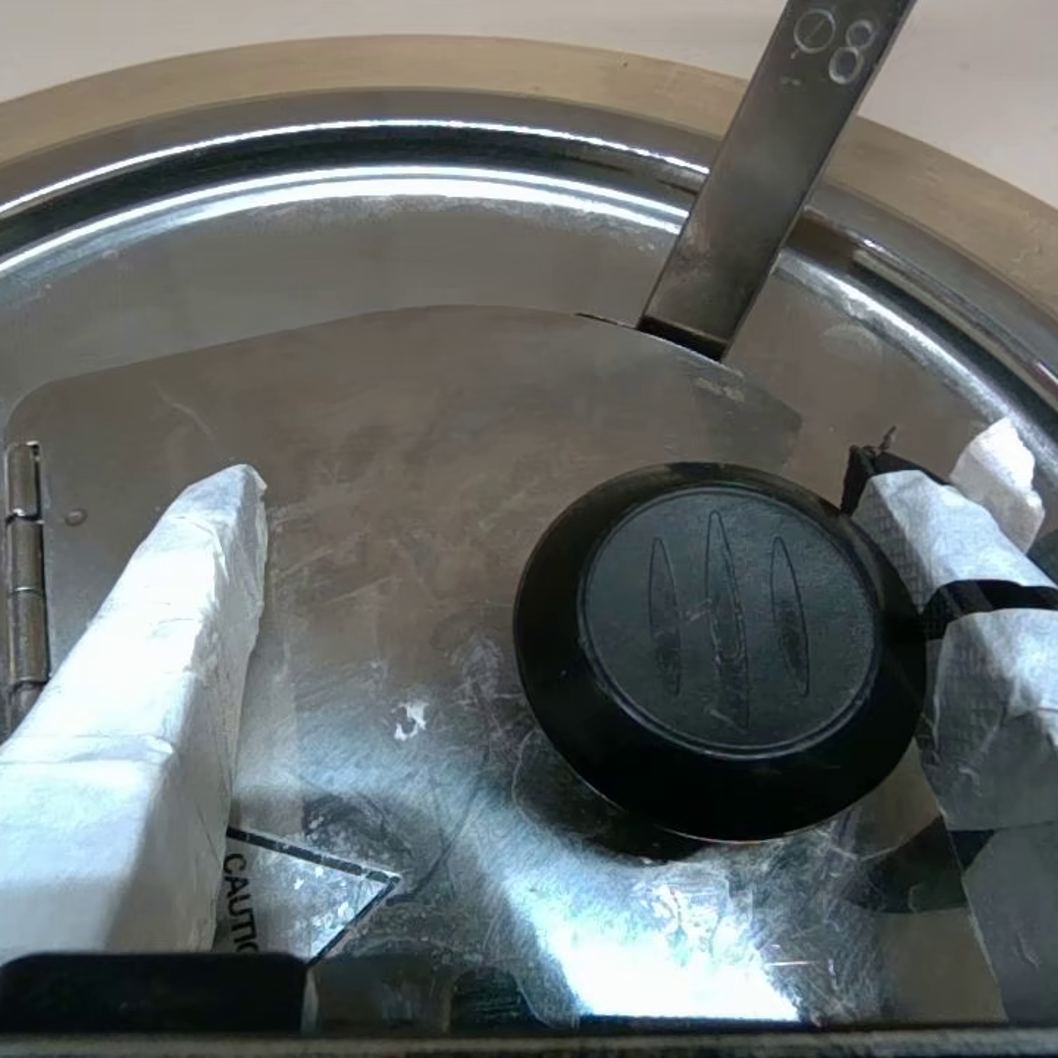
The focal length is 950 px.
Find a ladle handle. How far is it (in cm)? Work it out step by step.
Pixel: (770, 163)
Opposite edges: (724, 136), (815, 185)
Apparent span = sqrt((815 - 724)^2 + (185 - 136)^2) = 103 px
Real span: about 1.5 cm
Depth = focal length * real span / apparent span = 950 * 1.5 / 103 = 13.8 cm
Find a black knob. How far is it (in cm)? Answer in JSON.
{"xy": [726, 634], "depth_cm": 9.8}
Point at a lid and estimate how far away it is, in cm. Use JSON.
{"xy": [418, 384], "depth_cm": 14.4}
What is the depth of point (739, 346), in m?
0.154
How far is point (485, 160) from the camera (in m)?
0.174
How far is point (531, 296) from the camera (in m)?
0.161
